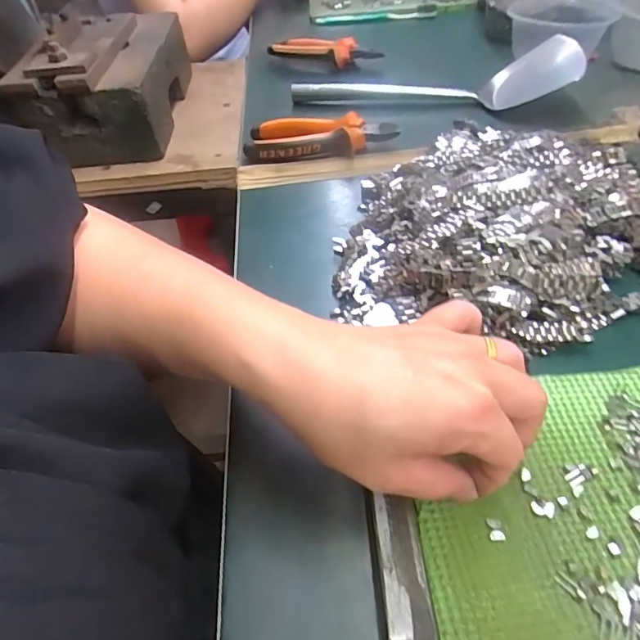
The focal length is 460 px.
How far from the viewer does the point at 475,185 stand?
0.35 m

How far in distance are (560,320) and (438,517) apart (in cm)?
15.2

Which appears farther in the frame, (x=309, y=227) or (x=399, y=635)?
(x=309, y=227)

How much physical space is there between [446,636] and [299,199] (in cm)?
34.4

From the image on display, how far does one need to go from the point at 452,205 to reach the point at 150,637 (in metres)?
0.32

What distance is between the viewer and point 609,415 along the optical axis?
25.2 cm

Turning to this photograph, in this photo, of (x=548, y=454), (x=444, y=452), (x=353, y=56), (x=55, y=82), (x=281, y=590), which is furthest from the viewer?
(x=353, y=56)

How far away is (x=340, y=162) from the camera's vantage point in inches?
17.85

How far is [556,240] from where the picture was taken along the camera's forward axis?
0.32 m

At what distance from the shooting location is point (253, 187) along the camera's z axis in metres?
0.45

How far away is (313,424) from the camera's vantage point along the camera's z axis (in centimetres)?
18.7

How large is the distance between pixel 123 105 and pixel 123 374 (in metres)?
0.38

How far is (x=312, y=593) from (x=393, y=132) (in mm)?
399

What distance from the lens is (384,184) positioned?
0.41 metres

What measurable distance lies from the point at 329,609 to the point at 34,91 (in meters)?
0.52

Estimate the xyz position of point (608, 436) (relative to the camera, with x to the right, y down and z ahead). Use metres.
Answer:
(0.153, 0.062, 0.246)

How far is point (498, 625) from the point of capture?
0.20m

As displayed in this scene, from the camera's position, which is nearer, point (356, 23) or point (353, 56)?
point (353, 56)

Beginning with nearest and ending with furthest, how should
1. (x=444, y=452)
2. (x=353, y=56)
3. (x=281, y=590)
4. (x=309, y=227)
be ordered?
1. (x=444, y=452)
2. (x=281, y=590)
3. (x=309, y=227)
4. (x=353, y=56)

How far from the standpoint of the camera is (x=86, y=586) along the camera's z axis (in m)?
0.14

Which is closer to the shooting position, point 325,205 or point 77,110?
point 325,205

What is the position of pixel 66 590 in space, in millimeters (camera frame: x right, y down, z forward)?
(-72, 77, 131)

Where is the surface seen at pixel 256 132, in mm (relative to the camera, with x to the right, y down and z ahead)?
(-66, -194, 478)
